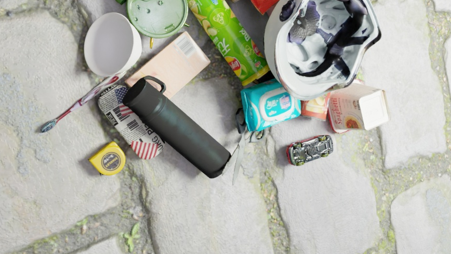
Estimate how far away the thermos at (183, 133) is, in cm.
93.2
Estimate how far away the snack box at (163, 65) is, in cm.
95.6
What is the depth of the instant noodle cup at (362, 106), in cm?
110.2
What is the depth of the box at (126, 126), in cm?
92.4
